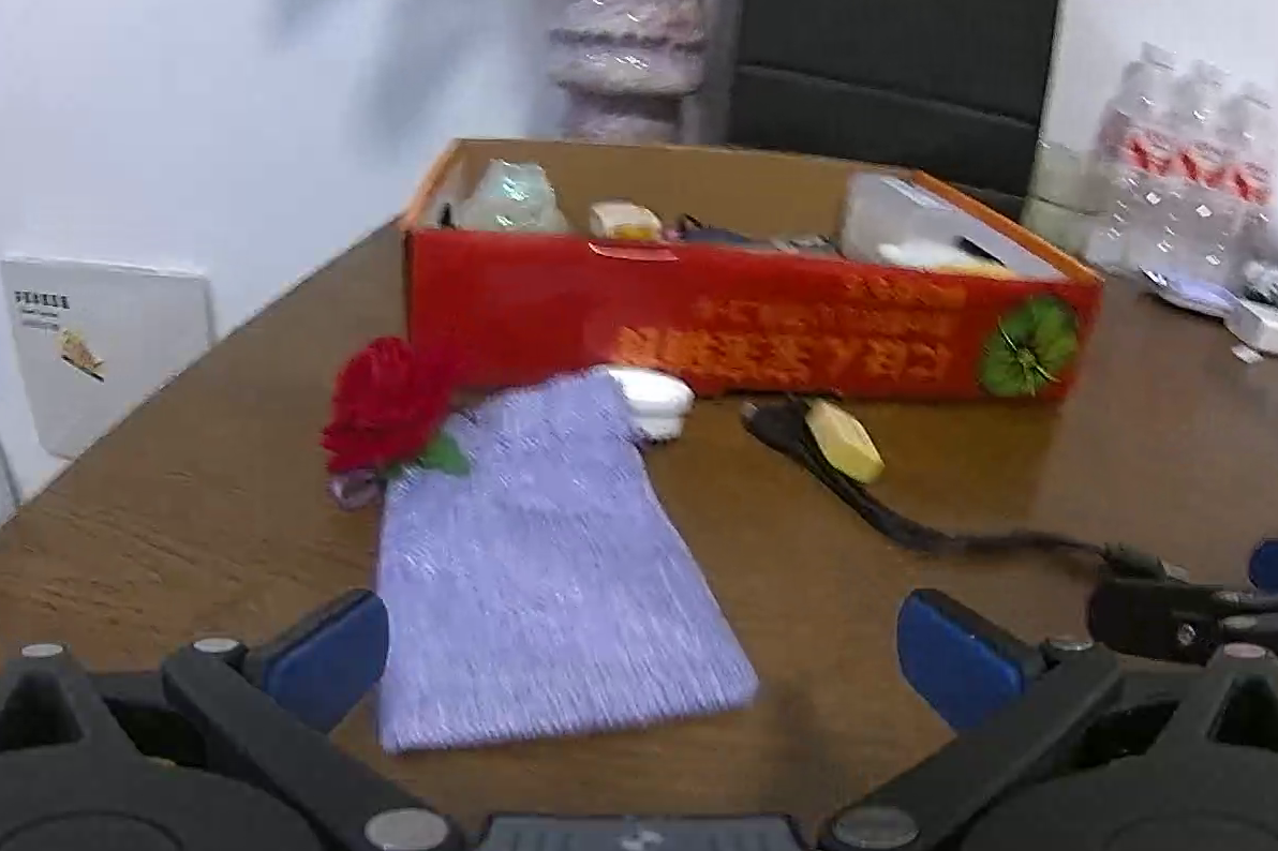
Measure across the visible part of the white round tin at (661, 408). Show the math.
Real size ≈ 3.3 cm
Endpoints: (636, 367), (678, 436)
Size in pixels = sqrt((678 - 636)^2 + (436 - 367)^2) = 81 px
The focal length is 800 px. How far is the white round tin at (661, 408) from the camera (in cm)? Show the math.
Depth = focal length * real size / size in pixels = 800 * 3.3 / 81 = 32.6 cm
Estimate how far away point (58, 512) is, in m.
0.23
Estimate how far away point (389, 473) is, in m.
0.26
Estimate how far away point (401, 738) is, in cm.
17.5
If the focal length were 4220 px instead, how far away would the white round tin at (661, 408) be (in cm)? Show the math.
Depth = focal length * real size / size in pixels = 4220 * 3.3 / 81 = 171.9 cm
